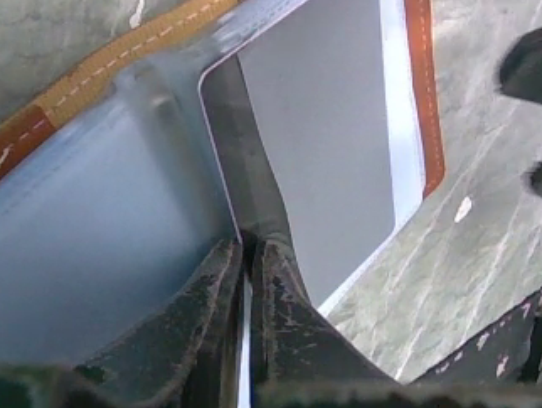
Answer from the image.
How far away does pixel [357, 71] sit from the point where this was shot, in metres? ~0.154 metres
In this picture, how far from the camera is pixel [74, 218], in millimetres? ~113 millimetres
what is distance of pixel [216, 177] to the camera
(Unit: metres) ~0.131 metres
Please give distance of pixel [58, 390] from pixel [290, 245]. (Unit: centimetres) ~12.5 centimetres
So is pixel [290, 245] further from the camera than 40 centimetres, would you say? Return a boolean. False
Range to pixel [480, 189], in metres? ~0.244 metres
